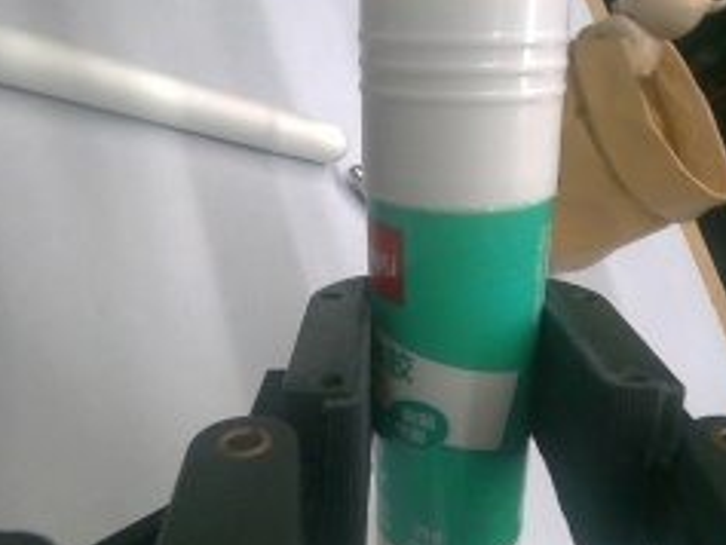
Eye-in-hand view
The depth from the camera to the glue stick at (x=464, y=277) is 8.1cm.
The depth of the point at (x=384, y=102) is 7.7cm.
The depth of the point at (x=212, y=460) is 6.4cm.
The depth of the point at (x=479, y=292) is 8.2cm.
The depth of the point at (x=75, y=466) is 13.1cm.
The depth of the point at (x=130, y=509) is 13.4cm.
